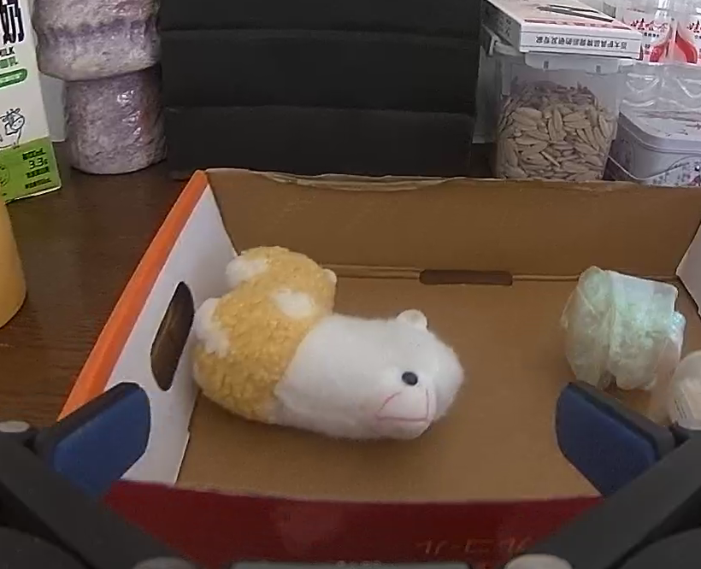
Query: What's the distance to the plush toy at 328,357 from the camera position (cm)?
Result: About 26.5 centimetres from the camera.
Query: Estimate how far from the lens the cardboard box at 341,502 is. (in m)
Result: Estimated at 0.176 metres.
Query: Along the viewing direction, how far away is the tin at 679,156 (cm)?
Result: Looks like 47.4 centimetres.
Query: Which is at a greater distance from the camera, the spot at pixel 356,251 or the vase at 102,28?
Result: It's the vase at 102,28.
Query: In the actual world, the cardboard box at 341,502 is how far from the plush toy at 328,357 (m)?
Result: Estimated: 0.095 metres.
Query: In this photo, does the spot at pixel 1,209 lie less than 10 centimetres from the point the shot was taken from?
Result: No.
